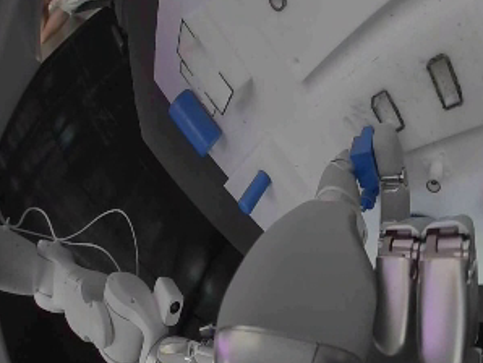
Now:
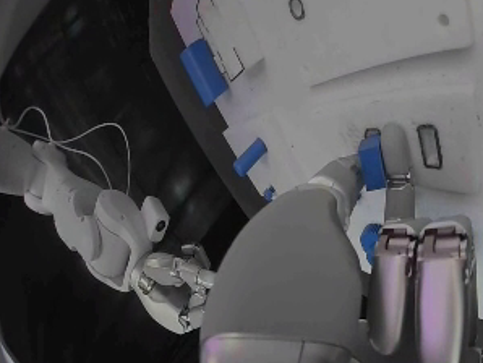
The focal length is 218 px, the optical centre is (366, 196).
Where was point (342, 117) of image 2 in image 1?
[344, 97]
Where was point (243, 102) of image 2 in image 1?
[239, 142]
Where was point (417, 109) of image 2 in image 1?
[422, 45]
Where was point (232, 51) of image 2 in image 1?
[218, 76]
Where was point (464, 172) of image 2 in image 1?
out of view
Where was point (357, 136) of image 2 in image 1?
[363, 112]
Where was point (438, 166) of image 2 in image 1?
[458, 101]
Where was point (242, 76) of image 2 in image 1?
[232, 106]
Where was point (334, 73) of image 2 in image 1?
[327, 49]
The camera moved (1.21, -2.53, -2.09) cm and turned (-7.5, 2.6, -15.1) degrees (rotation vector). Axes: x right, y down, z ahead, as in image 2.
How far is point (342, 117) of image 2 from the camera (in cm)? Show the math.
In image 1: (344, 97)
Lens distortion: too large to triangulate
Estimated depth ≈ 14.1 cm
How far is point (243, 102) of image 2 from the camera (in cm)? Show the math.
In image 1: (239, 142)
Lens distortion: too large to triangulate
Estimated depth ≈ 21.7 cm
